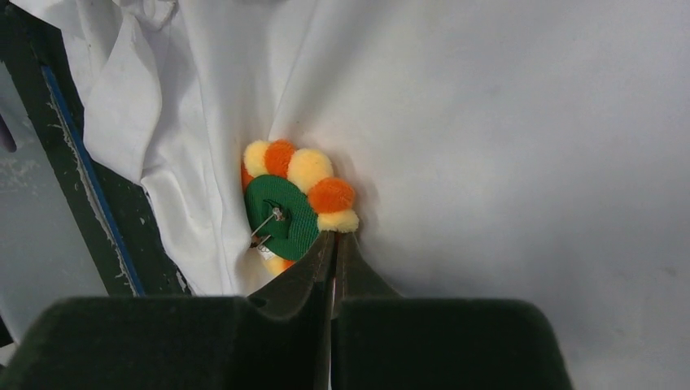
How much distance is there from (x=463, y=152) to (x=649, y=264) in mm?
62

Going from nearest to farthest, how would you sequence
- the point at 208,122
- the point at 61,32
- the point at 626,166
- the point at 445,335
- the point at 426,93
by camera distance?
the point at 445,335 → the point at 626,166 → the point at 426,93 → the point at 208,122 → the point at 61,32

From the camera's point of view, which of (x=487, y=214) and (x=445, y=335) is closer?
(x=445, y=335)

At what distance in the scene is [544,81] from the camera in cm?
10.2

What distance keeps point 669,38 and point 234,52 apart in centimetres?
13.7

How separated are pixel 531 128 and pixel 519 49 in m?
0.023

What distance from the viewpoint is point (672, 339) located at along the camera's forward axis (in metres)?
0.103

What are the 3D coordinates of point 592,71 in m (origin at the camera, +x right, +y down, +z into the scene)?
(0.066, -0.033, 0.095)

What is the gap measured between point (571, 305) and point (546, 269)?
14 mm

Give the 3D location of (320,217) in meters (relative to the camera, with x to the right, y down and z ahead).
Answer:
(-0.012, 0.009, 0.137)

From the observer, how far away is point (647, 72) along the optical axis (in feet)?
0.294

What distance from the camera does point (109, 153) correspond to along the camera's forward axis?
199 mm

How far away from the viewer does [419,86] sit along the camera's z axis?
120 mm

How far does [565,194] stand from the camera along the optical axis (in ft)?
0.352

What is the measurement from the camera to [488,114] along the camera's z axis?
0.367 ft

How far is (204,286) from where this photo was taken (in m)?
0.199

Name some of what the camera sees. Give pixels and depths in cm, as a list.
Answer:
- metal pin [277,213]: 14.8 cm

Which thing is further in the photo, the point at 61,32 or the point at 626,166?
the point at 61,32
